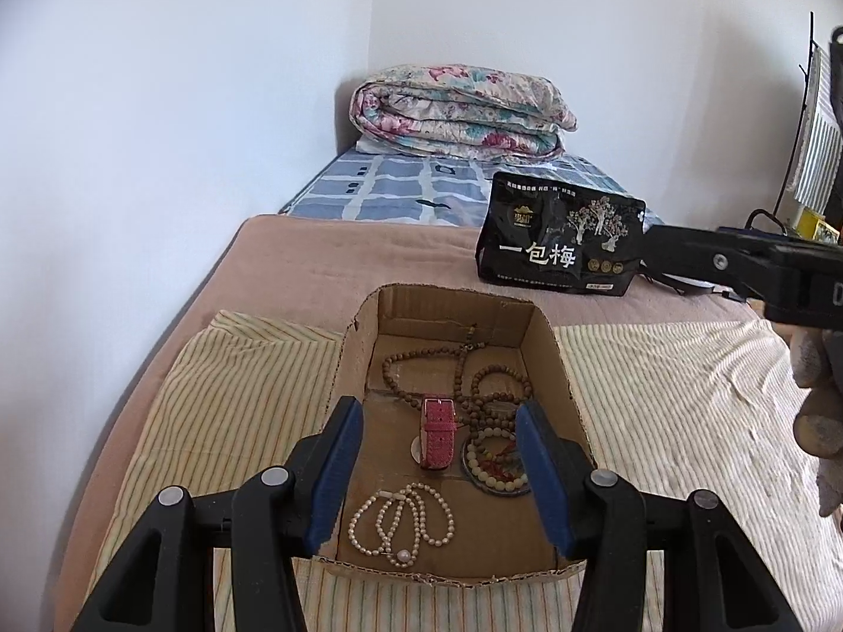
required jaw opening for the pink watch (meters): 0.024
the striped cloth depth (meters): 0.355
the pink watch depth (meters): 0.237
